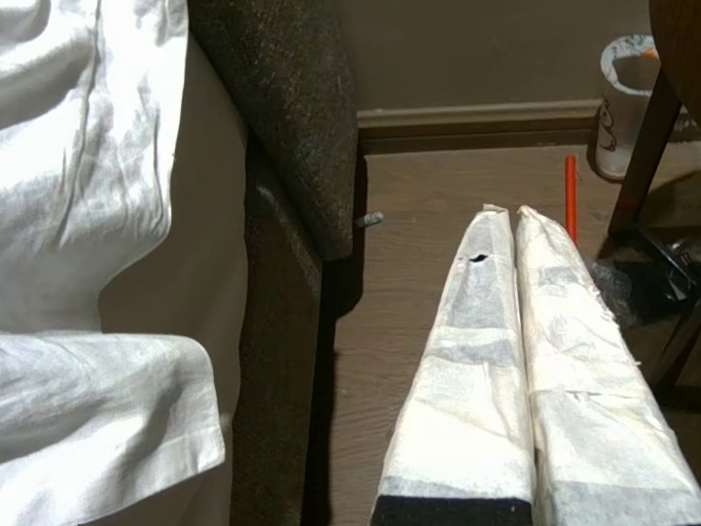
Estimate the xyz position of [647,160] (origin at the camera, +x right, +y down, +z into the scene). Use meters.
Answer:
(0.319, -0.110, 0.638)

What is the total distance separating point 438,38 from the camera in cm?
72.0

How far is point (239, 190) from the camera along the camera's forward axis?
0.472m

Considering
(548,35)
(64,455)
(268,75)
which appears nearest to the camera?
(64,455)

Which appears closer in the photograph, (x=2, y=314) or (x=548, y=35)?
(x=2, y=314)

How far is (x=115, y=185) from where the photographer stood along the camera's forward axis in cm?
24.4

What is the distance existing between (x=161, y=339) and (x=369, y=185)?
680 millimetres

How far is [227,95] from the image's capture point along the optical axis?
464 millimetres

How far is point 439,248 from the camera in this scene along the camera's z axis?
2.740 ft

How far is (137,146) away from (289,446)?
14.60 inches

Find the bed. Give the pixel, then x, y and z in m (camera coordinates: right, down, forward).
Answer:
(4, 193), at (-0.106, -0.022, 0.216)

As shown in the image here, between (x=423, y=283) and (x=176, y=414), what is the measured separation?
1.964 feet

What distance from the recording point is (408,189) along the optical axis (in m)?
0.887

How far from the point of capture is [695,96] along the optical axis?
0.320 metres

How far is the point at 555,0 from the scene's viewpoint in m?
0.662

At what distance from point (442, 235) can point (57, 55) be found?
645mm

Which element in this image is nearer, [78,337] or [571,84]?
[78,337]

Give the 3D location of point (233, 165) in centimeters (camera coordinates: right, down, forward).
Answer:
(-8.0, -7.0, 46.9)
